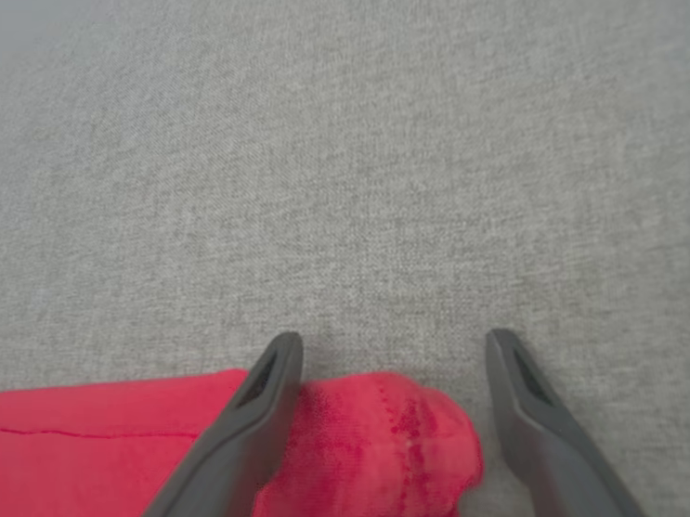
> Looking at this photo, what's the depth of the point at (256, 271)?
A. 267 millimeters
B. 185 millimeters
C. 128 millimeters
C. 128 millimeters
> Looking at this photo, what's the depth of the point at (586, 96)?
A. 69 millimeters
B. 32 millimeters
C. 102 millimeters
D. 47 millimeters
C. 102 millimeters
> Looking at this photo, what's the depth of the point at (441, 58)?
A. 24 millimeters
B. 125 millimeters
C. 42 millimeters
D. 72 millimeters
B. 125 millimeters
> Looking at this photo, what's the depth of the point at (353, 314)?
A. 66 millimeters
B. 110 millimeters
B. 110 millimeters
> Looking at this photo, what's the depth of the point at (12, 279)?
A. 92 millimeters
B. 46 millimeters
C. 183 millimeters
C. 183 millimeters
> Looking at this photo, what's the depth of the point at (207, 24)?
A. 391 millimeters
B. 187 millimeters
B. 187 millimeters
